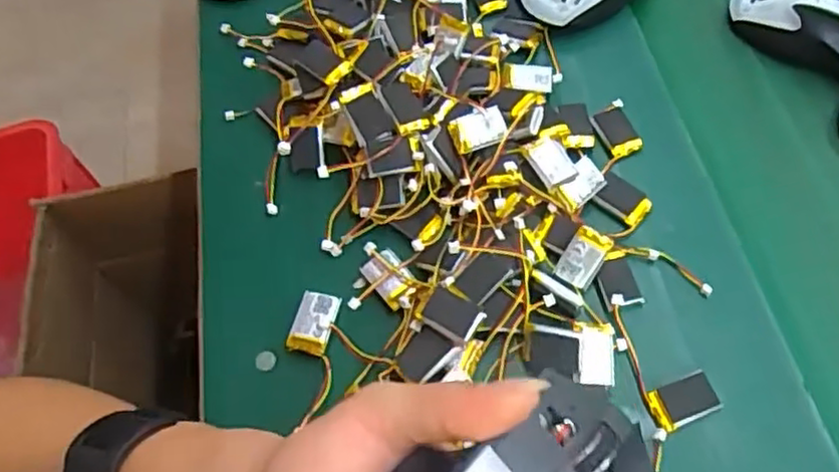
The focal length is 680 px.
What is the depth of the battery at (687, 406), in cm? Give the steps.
Opposite edges: (651, 417), (712, 386)
Real size ≈ 3.3 cm
Size in pixels = √((712 − 651)² + (417 − 386)²) = 68 px
Distance from the camera = focal length × real size ÷ size in pixels = 680 × 3.3 ÷ 68 = 33.0 cm
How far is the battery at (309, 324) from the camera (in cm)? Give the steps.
Opposite edges: (322, 293), (303, 353)
Real size ≈ 3.4 cm
Size in pixels = √((322 − 303)² + (353 − 293)²) = 63 px
Distance from the camera = focal length × real size ÷ size in pixels = 680 × 3.4 ÷ 63 = 36.7 cm
